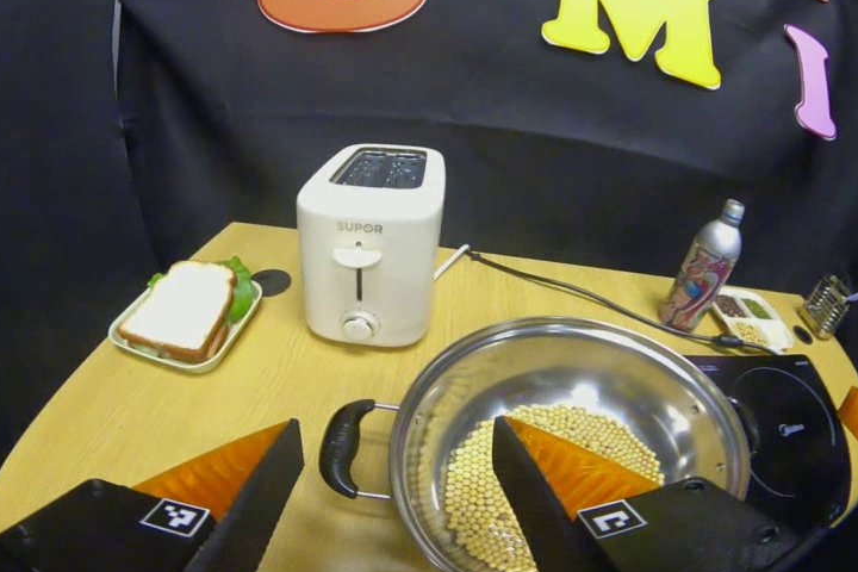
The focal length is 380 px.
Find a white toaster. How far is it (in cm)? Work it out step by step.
Position in the image: (370, 244)
Edges: (298, 236), (436, 251)
Apparent size = sqrt((436 - 298)**2 + (251 - 236)**2) = 139 px
Physical size ~ 11.2 cm
Distance = focal length * physical size / apparent size = 380 * 11.2 / 139 = 30.6 cm
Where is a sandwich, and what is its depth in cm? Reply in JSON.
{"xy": [181, 312], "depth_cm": 31.7}
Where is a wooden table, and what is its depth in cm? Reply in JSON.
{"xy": [149, 417], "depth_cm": 24.8}
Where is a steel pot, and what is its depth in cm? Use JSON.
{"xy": [602, 375], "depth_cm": 29.6}
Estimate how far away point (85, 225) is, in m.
0.470
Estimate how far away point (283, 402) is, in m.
0.292
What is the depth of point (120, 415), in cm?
24.0
